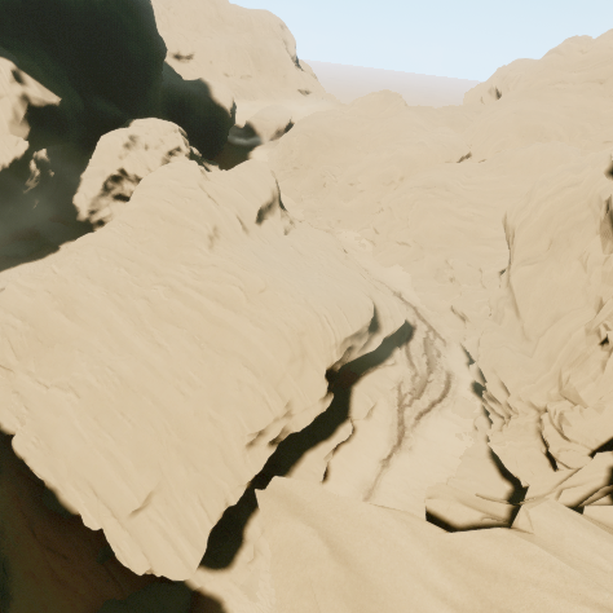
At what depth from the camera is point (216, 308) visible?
85.6 ft

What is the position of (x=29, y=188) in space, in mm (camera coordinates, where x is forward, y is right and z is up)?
(39399, -28111, 11975)

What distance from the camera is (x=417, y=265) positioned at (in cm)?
4611

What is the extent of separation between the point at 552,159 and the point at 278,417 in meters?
38.5

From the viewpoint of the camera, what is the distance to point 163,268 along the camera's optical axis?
28.5 metres

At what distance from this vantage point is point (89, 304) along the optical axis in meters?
25.7

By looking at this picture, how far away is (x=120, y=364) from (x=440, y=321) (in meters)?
29.2

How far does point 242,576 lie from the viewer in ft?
82.4

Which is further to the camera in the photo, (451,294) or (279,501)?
(451,294)

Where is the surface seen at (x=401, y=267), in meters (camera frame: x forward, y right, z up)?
(47.73, 10.48, 4.48)

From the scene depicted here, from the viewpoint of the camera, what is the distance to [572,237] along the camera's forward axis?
22.9 metres

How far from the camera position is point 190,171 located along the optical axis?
33904 millimetres

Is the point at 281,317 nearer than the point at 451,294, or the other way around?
the point at 281,317

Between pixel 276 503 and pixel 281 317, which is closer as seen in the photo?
pixel 276 503

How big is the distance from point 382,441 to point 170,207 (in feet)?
78.8

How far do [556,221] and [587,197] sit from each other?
177 cm

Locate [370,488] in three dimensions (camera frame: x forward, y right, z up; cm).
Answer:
(2934, 430, -1259)

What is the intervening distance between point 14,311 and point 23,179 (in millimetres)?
18669

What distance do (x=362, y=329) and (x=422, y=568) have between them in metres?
25.2

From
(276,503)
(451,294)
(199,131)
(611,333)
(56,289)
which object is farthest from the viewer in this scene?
(199,131)

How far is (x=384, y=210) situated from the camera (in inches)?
1985

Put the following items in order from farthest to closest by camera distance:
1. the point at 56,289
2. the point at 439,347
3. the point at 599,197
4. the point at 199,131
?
the point at 199,131 > the point at 439,347 > the point at 56,289 > the point at 599,197

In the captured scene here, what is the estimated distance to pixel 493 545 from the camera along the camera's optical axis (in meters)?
5.38
